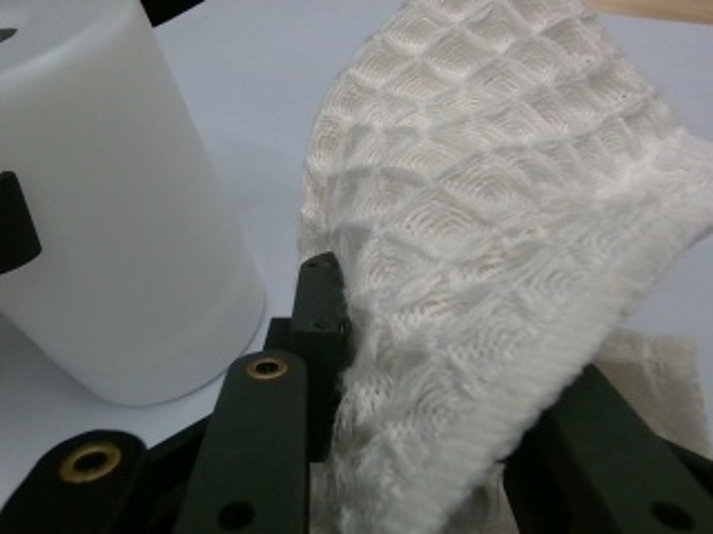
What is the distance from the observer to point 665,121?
0.09 meters

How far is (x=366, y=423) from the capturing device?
0.07 m

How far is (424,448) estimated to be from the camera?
65mm

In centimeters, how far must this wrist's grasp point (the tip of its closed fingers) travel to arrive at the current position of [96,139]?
8.4

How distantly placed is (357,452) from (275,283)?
0.15m

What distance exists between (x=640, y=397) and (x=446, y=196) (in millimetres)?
56

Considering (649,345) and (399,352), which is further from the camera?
(649,345)

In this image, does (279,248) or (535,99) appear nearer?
(535,99)

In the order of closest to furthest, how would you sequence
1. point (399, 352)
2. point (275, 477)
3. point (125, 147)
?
point (275, 477) → point (399, 352) → point (125, 147)

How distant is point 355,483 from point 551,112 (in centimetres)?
7.0

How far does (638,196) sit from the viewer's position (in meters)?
0.08

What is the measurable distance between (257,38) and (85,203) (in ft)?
1.04

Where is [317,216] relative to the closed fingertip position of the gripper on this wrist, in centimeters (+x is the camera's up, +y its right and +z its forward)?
(1.8, -1.6, 0.2)

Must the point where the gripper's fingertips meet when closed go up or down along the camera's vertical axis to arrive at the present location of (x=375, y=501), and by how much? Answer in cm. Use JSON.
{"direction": "down", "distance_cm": 2.6}

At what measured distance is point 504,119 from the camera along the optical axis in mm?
86

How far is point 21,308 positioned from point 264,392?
0.385ft

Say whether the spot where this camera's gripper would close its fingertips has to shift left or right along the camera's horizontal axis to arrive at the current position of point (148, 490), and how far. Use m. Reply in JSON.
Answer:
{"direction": "left", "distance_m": 0.033}

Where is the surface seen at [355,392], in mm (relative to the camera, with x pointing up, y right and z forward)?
(-20, 0, 78)

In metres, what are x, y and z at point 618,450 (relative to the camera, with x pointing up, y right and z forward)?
(-0.022, 0.032, 0.059)

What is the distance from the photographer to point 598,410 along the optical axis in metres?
0.07

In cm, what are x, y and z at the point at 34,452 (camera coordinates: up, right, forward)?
(-6.9, -11.9, 17.5)

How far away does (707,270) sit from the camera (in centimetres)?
18.4

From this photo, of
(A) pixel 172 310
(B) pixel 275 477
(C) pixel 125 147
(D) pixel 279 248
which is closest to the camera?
(B) pixel 275 477

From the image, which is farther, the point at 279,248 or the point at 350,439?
the point at 279,248

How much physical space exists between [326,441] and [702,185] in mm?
73

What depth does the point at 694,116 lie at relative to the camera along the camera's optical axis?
0.25m

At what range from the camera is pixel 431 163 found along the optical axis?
0.09 m
